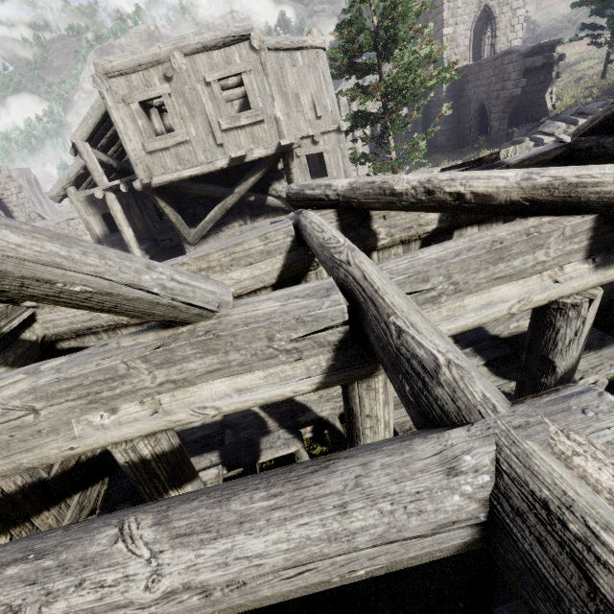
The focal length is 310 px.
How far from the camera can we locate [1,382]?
2.51 meters

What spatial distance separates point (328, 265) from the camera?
3.25m

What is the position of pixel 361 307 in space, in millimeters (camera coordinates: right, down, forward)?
(423, 4, 2395)

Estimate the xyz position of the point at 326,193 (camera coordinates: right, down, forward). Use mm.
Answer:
(297, -1718, 4641)

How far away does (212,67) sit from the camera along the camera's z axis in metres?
8.64

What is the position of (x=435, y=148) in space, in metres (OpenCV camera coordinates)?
(10.77, -13.35, 25.81)

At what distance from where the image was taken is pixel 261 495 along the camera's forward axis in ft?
3.76

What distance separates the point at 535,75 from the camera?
2006 cm

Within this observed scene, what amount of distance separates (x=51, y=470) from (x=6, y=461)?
8.25 feet

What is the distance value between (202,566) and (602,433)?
58.3 inches

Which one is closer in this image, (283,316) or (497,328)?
(283,316)

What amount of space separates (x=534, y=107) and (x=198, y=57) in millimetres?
23083

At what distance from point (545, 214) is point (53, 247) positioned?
157 inches

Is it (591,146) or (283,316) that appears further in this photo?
(591,146)

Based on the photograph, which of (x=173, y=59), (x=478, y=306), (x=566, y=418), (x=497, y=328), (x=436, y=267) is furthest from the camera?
(x=173, y=59)

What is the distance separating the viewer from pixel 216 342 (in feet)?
7.80

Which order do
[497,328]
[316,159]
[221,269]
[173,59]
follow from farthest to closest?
[316,159] → [173,59] → [497,328] → [221,269]

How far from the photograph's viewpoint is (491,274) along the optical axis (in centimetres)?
273

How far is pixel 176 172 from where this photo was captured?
9.56 m

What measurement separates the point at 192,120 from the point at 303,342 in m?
9.42

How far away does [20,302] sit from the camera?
4379 millimetres

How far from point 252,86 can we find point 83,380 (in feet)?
31.4

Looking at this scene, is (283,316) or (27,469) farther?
(27,469)
